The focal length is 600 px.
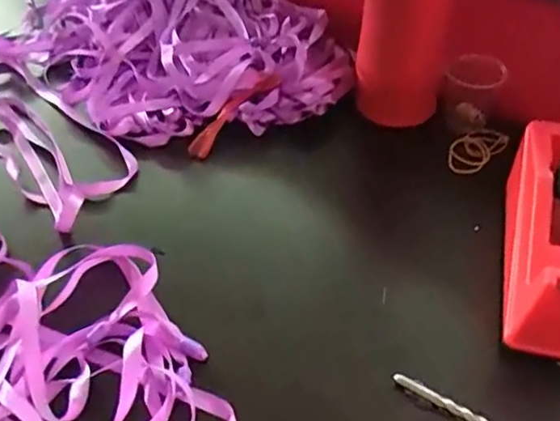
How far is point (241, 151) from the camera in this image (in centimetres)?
51.3

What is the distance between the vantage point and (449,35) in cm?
48.0

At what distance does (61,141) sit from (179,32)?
0.481 ft

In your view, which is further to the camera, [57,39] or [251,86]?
[57,39]

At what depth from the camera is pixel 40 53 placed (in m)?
0.62

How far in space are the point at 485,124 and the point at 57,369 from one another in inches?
15.23

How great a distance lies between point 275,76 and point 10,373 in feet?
1.01

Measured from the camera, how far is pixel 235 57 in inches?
20.72

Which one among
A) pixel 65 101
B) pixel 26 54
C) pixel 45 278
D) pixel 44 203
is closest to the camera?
pixel 45 278

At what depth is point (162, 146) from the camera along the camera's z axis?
0.51 metres

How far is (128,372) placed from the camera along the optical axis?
34.3 centimetres

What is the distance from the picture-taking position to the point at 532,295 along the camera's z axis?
33.8cm

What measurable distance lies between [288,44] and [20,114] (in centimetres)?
25.0

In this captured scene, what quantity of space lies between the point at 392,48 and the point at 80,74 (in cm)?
29.6

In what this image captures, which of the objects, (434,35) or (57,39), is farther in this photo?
(57,39)

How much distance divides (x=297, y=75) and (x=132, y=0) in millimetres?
198

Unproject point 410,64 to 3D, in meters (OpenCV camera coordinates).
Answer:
(0.108, -0.120, 0.490)

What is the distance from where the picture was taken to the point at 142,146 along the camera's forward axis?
0.51 meters

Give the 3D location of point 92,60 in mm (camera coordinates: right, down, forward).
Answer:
(-178, -143, 575)

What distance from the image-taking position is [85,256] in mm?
405

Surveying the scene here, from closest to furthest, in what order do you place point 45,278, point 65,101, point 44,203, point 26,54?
1. point 45,278
2. point 44,203
3. point 65,101
4. point 26,54

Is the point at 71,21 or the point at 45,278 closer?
the point at 45,278

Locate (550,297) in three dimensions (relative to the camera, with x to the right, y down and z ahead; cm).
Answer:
(14.9, 4.8, 32.4)
